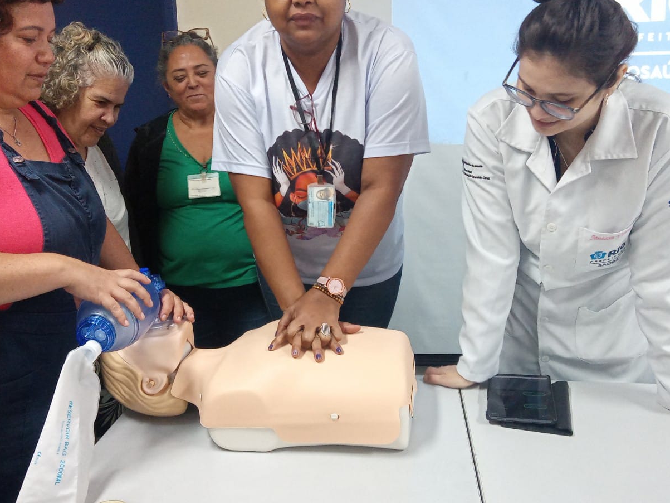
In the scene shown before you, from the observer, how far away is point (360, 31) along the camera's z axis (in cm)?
143

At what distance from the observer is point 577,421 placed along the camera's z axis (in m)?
1.25

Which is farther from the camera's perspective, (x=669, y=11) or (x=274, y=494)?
(x=669, y=11)

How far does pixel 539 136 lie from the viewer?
1.29 metres

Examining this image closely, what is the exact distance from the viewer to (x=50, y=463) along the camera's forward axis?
905 mm

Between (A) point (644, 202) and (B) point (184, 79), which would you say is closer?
(A) point (644, 202)

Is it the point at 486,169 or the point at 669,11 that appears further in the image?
the point at 669,11

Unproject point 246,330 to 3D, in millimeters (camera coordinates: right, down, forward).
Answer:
(-302, 267, 2031)

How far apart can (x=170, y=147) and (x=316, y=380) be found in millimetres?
1160

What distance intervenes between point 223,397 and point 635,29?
1031 mm

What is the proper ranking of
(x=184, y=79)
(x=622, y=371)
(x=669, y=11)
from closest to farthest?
(x=622, y=371) < (x=184, y=79) < (x=669, y=11)

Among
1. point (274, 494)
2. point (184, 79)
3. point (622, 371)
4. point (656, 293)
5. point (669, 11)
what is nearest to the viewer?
point (274, 494)

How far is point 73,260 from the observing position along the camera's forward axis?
0.97m

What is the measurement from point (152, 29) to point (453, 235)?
1722 millimetres

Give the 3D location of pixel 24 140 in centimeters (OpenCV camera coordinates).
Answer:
(-59, -21, 110)

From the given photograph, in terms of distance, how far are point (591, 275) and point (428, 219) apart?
1.29 meters

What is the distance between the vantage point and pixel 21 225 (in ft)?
3.30

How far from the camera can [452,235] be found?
2.67 metres

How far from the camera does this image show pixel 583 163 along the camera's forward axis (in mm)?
1289

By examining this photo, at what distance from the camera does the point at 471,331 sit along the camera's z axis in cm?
136

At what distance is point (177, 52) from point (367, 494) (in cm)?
157

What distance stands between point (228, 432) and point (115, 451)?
23 centimetres

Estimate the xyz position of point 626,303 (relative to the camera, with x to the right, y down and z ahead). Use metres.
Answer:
(0.68, 0.12, 1.47)
